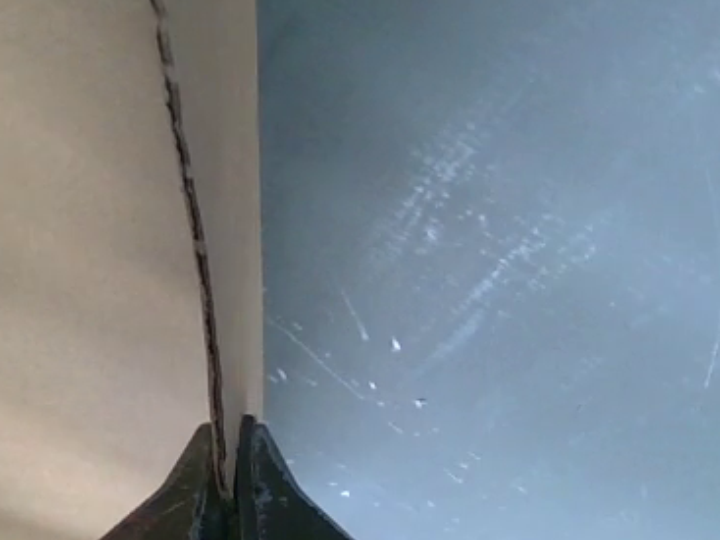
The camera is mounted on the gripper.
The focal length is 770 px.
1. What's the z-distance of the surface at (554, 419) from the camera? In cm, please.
The surface at (554, 419) sits about 21.6 cm away.
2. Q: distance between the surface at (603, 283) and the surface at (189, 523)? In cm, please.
Somewhere around 12.5 cm.
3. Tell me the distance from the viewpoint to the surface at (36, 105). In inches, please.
Maybe 5.5 in.
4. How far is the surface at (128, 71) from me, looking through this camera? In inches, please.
Maybe 5.3 in.
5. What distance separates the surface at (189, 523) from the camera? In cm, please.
I'd say 9.1 cm.
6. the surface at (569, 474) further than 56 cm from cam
no
